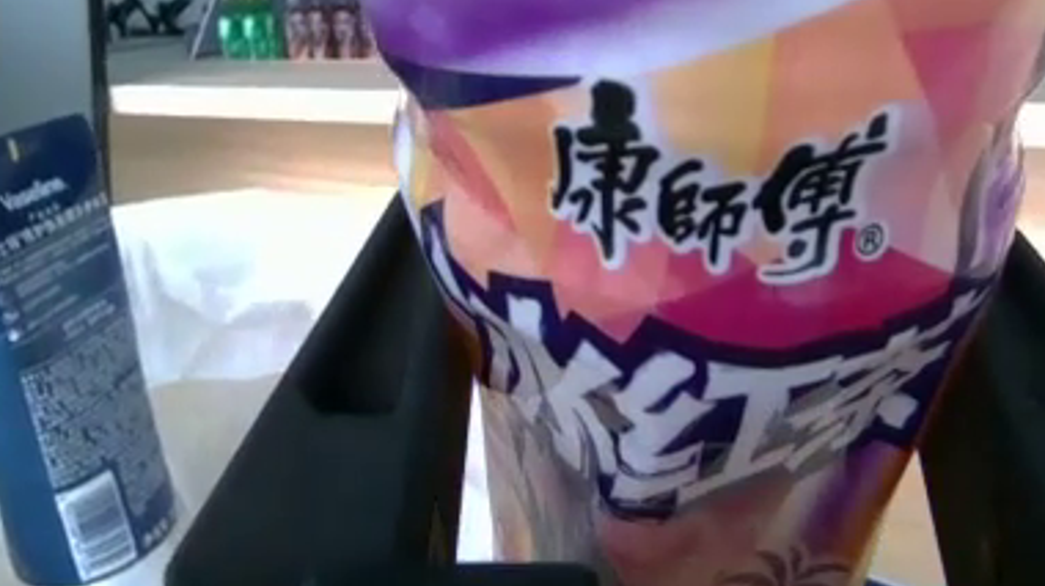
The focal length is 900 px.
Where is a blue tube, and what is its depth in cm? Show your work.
Pixel: (45, 356)
Edge pixels: (1, 137), (106, 575)
Apparent size = sqrt((106 - 1)**2 + (575 - 137)**2) = 450 px
Physical size ~ 17.5 cm
Distance = focal length * physical size / apparent size = 900 * 17.5 / 450 = 35.0 cm
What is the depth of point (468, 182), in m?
0.074
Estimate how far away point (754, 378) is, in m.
0.076
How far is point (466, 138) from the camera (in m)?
0.071
